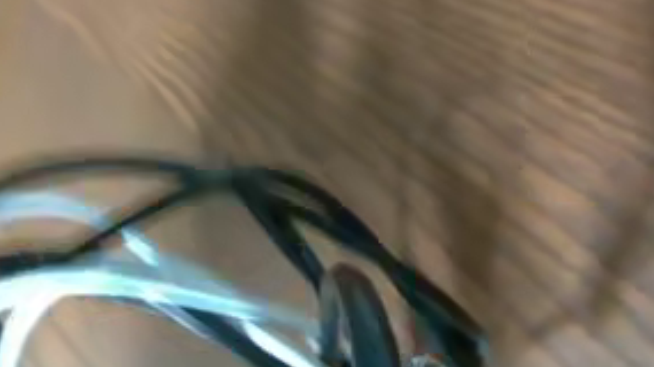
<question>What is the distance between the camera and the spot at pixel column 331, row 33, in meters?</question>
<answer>0.343 m</answer>
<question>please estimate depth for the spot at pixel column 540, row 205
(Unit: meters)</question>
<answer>0.243 m</answer>
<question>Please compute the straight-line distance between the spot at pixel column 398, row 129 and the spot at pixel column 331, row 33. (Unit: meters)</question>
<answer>0.068 m</answer>
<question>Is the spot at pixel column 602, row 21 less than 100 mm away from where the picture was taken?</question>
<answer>no</answer>
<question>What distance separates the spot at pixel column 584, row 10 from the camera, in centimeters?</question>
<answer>23.9 cm</answer>
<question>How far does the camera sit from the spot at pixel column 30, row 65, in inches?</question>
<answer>27.0 in</answer>
